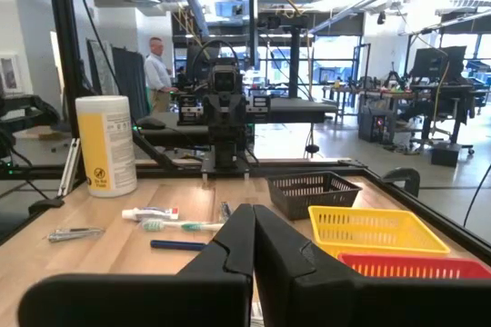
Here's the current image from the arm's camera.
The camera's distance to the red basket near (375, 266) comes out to three hundred thirty-one millimetres.
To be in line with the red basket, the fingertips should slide one hundred fifty-five millimetres right.
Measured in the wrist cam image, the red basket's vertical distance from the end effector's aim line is one hundred sixty-seven millimetres down.
